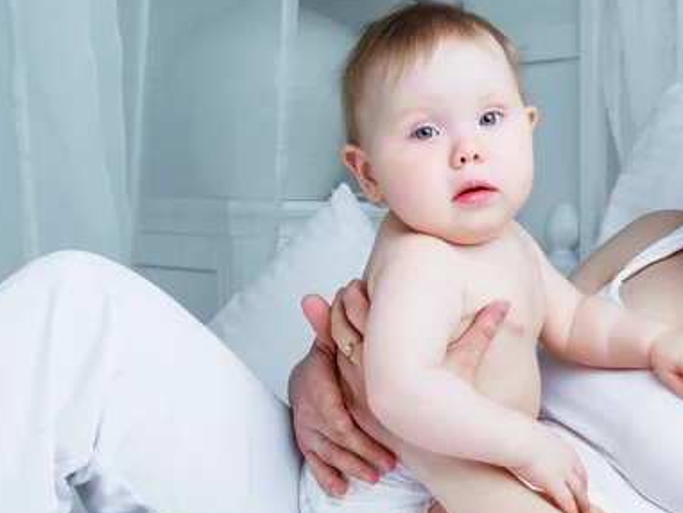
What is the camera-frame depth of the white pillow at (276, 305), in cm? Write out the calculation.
Edge pixels: (375, 222), (241, 361)
Real size parallel to the image plane ≈ 27.7 cm
Apparent size = √((375 - 241)² + (361 - 222)²) = 193 px
Focal length ≈ 1350 px
Distance = focal length · real size / apparent size = 1350 · 27.7 / 193 = 193.8 cm
